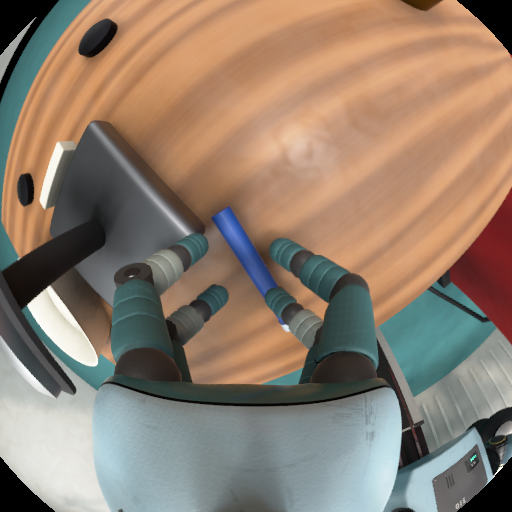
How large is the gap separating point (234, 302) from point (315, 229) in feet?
0.322

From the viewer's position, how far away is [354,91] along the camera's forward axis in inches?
3.78

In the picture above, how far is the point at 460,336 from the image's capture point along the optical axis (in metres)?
1.448

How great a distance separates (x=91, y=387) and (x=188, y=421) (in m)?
5.735

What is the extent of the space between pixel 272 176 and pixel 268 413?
0.134m

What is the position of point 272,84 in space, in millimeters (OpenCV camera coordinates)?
(12, -120, 100)

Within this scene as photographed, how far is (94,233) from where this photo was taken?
0.112m

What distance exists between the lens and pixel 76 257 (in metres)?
0.095

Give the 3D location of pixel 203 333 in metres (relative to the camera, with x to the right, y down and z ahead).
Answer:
(-0.059, 0.087, 0.202)

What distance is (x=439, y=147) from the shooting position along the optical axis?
0.335 feet

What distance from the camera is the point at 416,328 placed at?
1313mm

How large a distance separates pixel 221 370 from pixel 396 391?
657mm

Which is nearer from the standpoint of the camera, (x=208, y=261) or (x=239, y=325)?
(x=208, y=261)

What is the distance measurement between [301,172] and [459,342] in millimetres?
3472

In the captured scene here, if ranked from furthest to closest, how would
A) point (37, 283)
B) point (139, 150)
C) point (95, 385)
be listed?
point (95, 385)
point (139, 150)
point (37, 283)

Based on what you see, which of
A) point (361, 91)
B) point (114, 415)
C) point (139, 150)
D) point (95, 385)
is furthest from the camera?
point (95, 385)

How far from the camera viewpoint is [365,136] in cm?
11.1

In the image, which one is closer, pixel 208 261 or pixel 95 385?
pixel 208 261

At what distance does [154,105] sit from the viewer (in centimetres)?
10.6

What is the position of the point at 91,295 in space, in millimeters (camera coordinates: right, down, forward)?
(-203, 49, 178)

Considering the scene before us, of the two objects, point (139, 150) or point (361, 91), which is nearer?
point (361, 91)

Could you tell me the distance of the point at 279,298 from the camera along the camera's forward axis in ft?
0.406

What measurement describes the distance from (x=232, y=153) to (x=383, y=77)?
14.3cm
